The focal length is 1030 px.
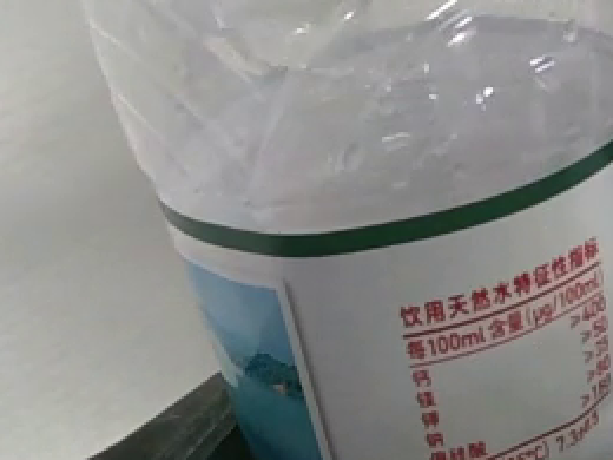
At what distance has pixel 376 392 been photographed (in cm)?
9.9

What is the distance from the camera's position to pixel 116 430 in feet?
1.00

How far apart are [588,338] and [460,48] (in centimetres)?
3.4

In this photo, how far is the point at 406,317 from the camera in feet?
0.31

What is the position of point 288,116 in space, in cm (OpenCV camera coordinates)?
(-0.1, -1.0, 8.9)

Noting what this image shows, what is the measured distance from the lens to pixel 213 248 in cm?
9.8

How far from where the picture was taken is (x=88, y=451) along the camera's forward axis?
0.996 ft

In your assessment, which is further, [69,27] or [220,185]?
[69,27]

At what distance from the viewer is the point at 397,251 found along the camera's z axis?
3.60 inches

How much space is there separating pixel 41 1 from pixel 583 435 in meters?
0.23

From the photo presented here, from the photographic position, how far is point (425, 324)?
95 mm

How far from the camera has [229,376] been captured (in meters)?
0.11

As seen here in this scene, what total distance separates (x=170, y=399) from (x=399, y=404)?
0.22 m

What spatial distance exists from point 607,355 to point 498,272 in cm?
2.0

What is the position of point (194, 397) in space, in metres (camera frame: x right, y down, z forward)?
(-0.013, 0.021, 0.130)
